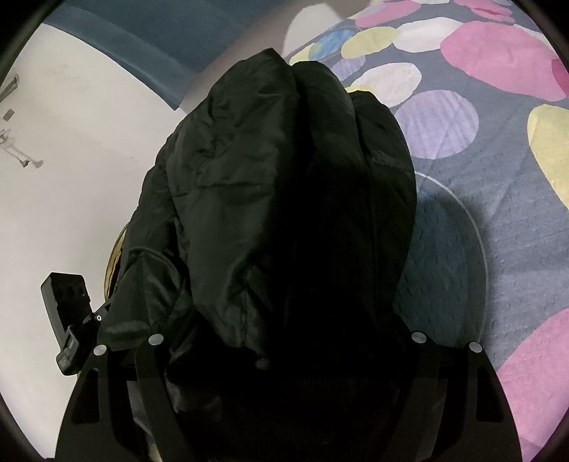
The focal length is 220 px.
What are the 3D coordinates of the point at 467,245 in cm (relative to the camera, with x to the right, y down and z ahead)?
(8.6, 0.3, 7.8)

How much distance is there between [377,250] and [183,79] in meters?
0.75

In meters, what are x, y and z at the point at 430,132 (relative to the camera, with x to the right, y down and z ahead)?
(0.098, -0.073, 0.113)

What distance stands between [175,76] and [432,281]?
800 mm

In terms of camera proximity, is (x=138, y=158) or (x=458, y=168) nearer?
(x=458, y=168)

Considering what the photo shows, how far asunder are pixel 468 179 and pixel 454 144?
29 millimetres

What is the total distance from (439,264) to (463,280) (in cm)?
1.6

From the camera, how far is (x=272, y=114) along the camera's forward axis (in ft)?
0.31

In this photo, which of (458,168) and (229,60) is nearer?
(458,168)

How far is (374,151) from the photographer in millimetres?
105

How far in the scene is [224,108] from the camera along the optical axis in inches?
4.13

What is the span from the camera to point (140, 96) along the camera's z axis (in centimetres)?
62.1

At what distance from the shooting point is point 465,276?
0.07m

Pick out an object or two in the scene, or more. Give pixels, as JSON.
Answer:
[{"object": "bed cover", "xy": [498, 213]}, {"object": "jacket", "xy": [284, 198]}]

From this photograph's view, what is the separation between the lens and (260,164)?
90mm

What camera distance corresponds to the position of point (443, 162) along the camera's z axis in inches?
3.97

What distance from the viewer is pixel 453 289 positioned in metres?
0.08

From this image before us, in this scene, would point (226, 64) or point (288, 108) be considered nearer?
point (288, 108)
